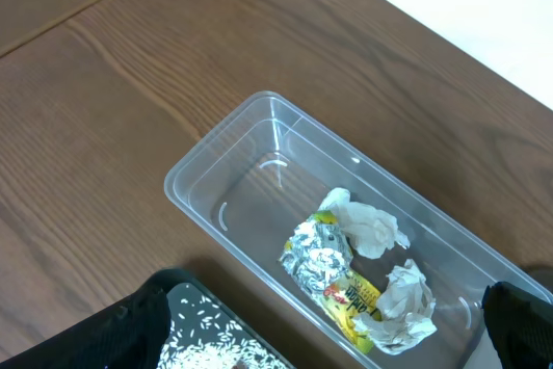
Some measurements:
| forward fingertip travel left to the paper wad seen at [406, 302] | 16.5 cm |
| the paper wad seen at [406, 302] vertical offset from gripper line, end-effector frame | down: 16.9 cm |
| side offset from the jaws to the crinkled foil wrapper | left: 0.7 cm |
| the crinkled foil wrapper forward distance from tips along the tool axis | 18.1 cm |
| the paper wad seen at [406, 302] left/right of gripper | right |
